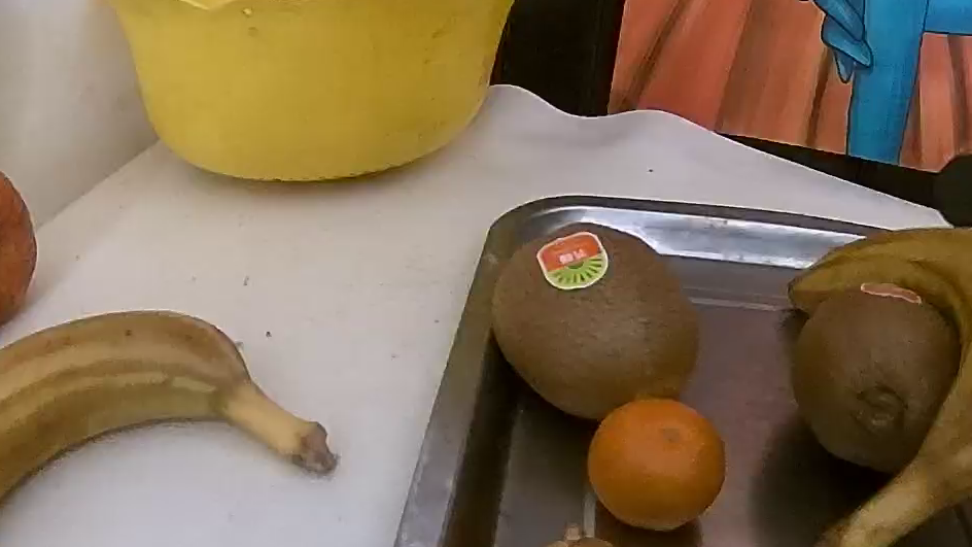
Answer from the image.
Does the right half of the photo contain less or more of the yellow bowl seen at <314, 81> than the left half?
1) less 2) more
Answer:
1) less
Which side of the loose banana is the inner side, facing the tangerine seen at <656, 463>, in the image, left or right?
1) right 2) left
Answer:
1) right
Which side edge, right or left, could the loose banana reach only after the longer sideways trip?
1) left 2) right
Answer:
2) right
